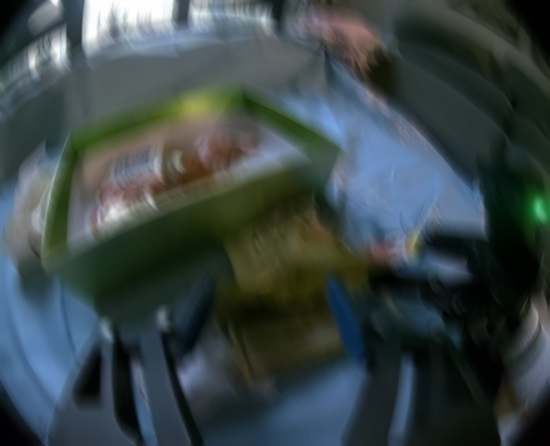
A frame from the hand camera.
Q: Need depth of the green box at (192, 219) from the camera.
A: 13.4 centimetres.
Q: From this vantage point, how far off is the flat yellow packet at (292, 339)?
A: 12.3 centimetres.
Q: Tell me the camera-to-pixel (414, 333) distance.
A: 6.1 centimetres.
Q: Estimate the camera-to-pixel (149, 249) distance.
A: 12.6 centimetres.
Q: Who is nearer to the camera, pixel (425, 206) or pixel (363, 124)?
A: Pixel (425, 206).
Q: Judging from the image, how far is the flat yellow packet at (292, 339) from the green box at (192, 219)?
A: 10.4 centimetres.
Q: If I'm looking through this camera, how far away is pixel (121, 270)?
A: 11.9 centimetres.
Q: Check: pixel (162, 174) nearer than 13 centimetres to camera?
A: No.
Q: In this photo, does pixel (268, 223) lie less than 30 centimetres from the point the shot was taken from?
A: Yes.
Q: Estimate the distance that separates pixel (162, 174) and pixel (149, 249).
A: 9.2 centimetres.
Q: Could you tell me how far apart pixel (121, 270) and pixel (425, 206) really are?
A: 39.2 centimetres.
